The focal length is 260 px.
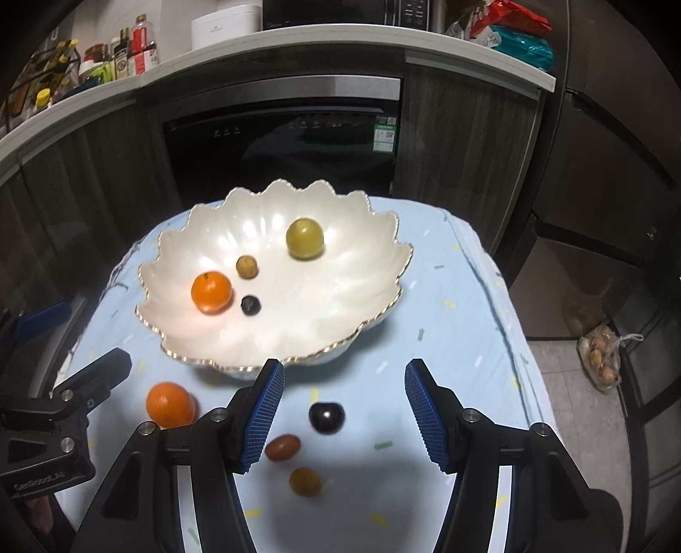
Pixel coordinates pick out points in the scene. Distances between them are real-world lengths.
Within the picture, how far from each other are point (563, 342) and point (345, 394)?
1064mm

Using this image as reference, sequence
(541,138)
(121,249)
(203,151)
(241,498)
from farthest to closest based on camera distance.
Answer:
(203,151), (121,249), (541,138), (241,498)

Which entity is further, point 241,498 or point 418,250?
point 418,250

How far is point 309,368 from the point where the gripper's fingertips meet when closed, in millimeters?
106

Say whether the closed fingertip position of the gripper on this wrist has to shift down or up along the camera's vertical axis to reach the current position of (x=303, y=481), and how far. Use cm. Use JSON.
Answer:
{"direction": "down", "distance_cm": 9.3}

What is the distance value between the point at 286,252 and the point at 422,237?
0.625ft

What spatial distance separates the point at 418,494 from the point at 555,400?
33.48 inches

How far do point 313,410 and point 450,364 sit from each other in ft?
0.429

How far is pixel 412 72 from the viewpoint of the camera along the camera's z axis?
0.365 meters

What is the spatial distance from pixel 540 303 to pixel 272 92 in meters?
0.895

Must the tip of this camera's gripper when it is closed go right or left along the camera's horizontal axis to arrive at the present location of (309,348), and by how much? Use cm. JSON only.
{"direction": "left", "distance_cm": 3.2}

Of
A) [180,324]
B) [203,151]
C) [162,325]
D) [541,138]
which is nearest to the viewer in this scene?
[162,325]

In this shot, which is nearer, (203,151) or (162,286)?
(162,286)

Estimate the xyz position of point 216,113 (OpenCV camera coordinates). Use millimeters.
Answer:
(-297, -414, 447)

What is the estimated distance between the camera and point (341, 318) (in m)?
0.248

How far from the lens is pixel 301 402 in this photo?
0.667ft

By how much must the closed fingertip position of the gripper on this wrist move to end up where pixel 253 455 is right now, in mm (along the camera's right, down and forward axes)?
(-31, 17, -59)

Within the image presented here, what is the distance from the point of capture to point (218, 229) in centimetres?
31.4

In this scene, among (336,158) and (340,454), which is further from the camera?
(336,158)

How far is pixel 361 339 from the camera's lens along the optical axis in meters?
0.247

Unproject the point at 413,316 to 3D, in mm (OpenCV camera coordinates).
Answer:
(71, 24, 265)

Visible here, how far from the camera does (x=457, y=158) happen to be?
19.37 inches

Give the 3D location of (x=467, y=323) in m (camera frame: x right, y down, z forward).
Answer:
(0.132, 0.033, 0.257)

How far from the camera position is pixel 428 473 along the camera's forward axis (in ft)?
0.519

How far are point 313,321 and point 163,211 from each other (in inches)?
25.90

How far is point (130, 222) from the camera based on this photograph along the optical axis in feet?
1.553

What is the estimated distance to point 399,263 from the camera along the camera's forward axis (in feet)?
0.784
